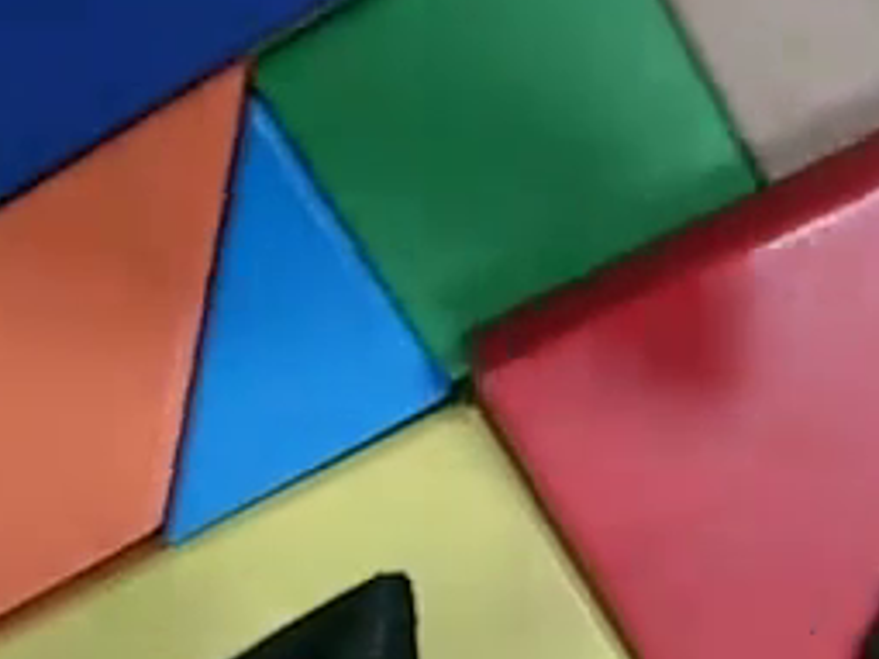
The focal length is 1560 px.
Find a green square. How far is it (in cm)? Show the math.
Location: (504, 119)
Edge pixels: (348, 224), (669, 21)
Size in pixels = √((669 - 348)² + (224 - 21)²) = 380 px
Actual size ≈ 3.6 cm
Depth = focal length × actual size / size in pixels = 1560 × 3.6 / 380 = 14.8 cm
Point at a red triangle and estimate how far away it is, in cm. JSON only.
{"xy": [742, 415], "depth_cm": 15.9}
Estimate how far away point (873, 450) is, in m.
0.16
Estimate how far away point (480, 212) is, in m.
0.15
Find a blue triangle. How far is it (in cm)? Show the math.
Location: (315, 364)
Edge pixels: (208, 319), (431, 364)
Size in pixels = √((431 - 208)² + (364 - 319)²) = 227 px
Actual size ≈ 2.3 cm
Depth = focal length × actual size / size in pixels = 1560 × 2.3 / 227 = 15.8 cm
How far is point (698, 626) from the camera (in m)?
0.17
